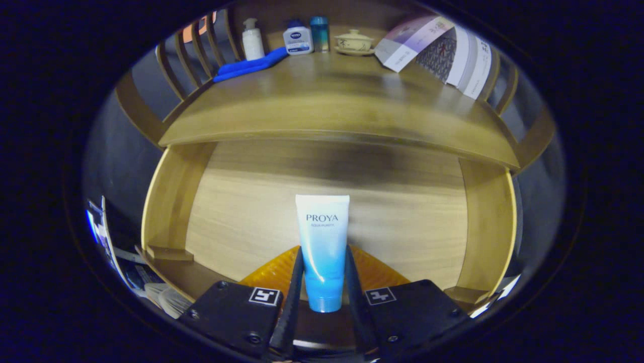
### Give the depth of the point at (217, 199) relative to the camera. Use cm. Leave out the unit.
22.5

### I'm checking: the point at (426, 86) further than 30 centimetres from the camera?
Nope

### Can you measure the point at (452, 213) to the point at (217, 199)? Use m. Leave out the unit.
0.380

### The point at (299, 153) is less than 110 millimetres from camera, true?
Nope

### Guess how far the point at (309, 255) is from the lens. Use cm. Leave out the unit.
12.0

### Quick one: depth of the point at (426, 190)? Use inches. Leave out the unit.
8.3

